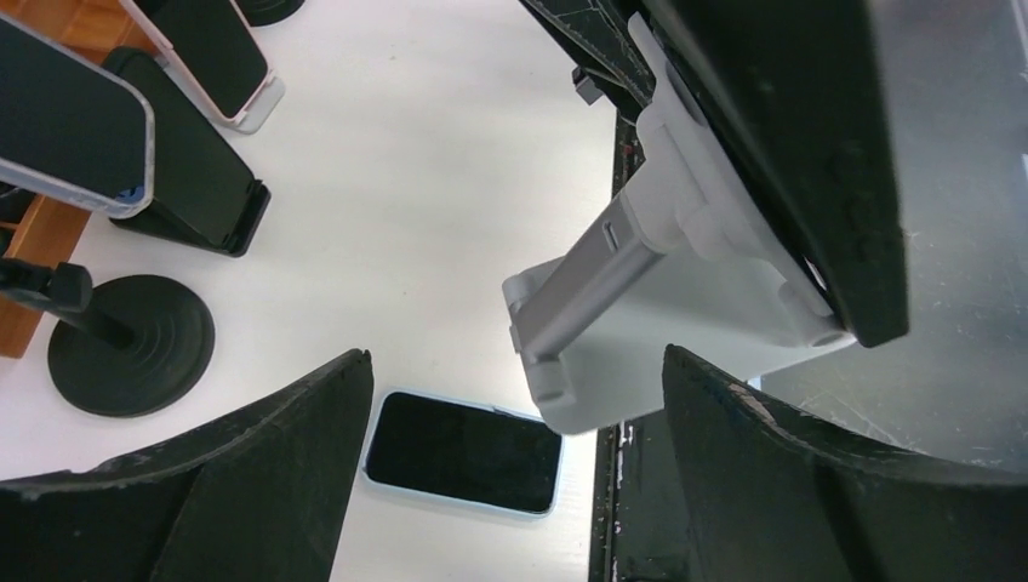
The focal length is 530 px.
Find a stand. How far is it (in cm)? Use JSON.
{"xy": [133, 334], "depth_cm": 39.5}
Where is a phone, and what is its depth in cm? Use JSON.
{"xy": [458, 451], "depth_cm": 40.7}
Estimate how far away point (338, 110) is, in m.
0.503
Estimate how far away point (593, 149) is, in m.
0.528
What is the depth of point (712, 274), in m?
0.147
